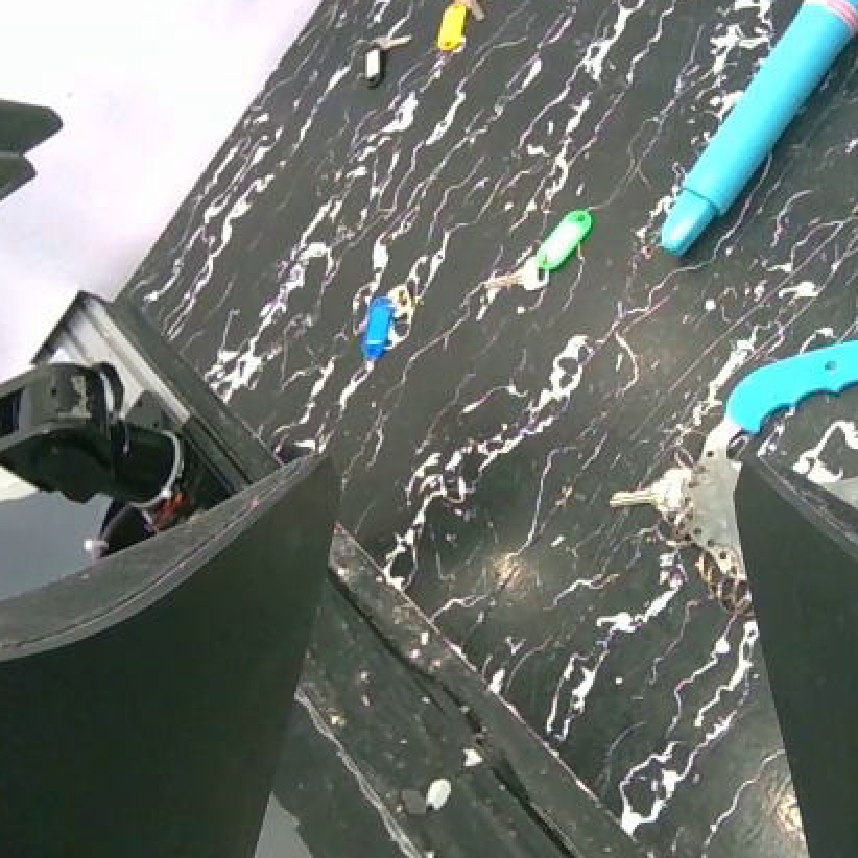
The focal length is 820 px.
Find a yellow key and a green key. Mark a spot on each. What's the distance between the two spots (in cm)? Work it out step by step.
Yellow key: at (456, 13), depth ≈ 72.1 cm
Green key: at (564, 241), depth ≈ 55.9 cm
Difference in the image plane ≈ 24.4 cm
Depth difference = 72.1 - 55.9 = 16.2 cm
Straight-line distance = sqrt(difference in the image plane^2 + depth difference^2) = sqrt(24.4^2 + 16.2^2) = 29.3 cm
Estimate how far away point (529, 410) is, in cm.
52.9
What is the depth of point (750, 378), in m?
0.45
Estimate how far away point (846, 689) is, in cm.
9.7
